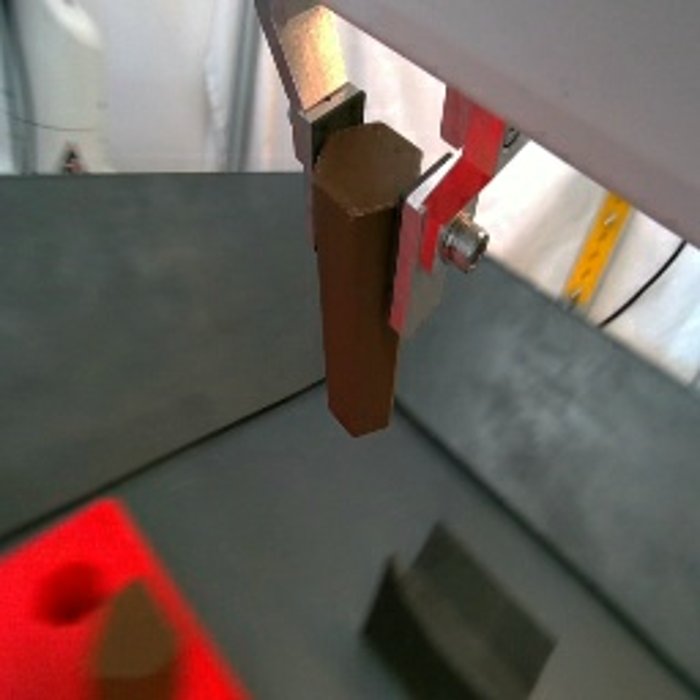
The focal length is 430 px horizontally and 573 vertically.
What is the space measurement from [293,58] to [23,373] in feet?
1.09

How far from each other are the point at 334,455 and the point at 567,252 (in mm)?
432

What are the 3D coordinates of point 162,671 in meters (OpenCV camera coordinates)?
(-0.085, 0.114, 0.203)

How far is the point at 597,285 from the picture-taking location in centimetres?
60.0

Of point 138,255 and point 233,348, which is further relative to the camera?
point 233,348

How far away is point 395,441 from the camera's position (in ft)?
1.72

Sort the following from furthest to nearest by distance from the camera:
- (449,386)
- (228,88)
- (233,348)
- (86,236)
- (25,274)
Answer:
(228,88) > (449,386) > (233,348) > (86,236) > (25,274)

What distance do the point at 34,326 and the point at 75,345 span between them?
31 mm

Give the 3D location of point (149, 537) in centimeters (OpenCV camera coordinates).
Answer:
(-16.0, 11.5, 35.4)

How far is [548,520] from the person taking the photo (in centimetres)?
47.0

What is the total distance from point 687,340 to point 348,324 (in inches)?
23.60

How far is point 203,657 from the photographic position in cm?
25.6

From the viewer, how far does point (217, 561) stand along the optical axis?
1.169 feet

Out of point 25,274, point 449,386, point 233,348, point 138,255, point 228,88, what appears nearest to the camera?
point 25,274

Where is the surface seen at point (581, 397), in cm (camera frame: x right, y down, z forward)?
(28.2, 4.0, 50.1)

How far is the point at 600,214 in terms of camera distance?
54.7 centimetres

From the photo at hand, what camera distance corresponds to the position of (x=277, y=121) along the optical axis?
97.6 cm

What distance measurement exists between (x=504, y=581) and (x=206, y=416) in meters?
0.33

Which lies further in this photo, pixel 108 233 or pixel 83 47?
pixel 83 47

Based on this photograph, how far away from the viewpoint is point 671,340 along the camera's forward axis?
0.56m

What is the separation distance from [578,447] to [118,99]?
925mm

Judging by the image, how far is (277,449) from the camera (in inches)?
18.16

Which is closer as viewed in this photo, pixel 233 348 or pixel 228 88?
pixel 233 348
